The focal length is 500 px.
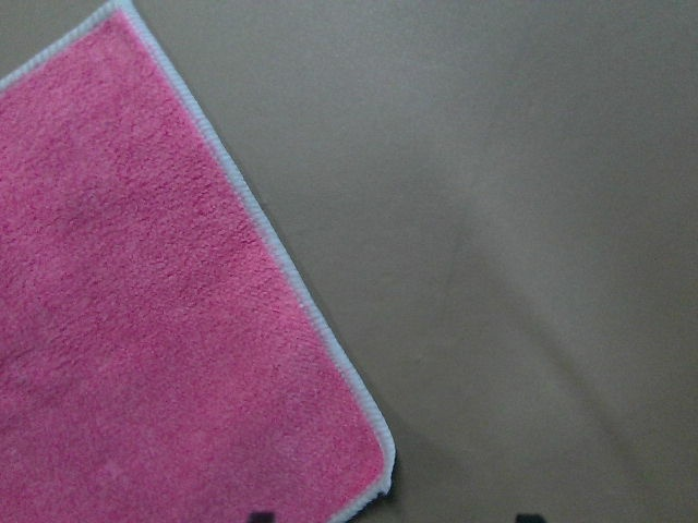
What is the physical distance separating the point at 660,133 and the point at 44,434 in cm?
28.6

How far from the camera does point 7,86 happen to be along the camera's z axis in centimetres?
22.8

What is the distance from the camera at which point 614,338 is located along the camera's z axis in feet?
0.648

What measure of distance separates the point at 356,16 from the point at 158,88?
91mm

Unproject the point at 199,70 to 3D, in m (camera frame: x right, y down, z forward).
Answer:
(-0.066, -0.083, 0.220)

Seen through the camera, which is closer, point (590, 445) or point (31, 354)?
point (590, 445)

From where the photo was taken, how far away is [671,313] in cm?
19.5

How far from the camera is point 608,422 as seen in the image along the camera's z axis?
19.7 cm

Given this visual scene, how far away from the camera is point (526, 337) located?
201 mm

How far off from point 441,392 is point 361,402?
3.2 cm

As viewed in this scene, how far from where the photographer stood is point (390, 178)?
209mm

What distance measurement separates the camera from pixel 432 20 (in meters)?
0.209

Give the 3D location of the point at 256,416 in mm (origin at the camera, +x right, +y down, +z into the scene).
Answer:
(-39, 65, 209)

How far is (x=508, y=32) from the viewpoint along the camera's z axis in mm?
206

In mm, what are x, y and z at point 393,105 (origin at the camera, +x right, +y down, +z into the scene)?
(18, -64, 210)

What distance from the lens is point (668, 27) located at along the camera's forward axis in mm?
199

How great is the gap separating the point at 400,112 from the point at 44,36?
0.545ft

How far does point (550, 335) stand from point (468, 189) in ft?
0.219

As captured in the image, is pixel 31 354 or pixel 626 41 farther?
pixel 31 354
